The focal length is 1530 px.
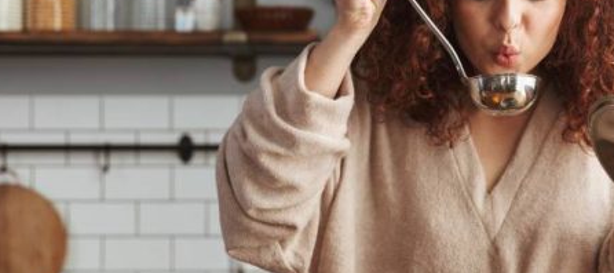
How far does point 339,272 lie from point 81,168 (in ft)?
7.46

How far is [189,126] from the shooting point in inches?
167

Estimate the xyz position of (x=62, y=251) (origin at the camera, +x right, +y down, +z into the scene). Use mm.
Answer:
(-667, 314, 4193)

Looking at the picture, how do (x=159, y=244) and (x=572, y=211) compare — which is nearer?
(x=572, y=211)

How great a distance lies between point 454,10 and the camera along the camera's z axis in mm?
2015

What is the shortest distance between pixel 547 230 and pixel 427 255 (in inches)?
6.4

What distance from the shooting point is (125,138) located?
13.9ft

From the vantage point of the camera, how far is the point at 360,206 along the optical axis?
211 centimetres

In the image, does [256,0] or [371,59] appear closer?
[371,59]

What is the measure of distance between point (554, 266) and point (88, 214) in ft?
7.85

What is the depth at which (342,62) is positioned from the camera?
188 cm

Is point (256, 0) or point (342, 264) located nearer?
point (342, 264)

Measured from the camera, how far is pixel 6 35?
157 inches

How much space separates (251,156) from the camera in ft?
6.20

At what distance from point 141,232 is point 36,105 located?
17.9 inches

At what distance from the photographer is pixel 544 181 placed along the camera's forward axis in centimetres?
206

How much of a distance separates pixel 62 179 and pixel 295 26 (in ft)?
2.59

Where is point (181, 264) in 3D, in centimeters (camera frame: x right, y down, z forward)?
(-35, 35, 423)

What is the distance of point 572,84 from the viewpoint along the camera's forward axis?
207cm

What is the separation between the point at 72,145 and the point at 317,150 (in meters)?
2.42

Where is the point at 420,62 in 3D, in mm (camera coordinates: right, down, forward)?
(153, -99, 2052)
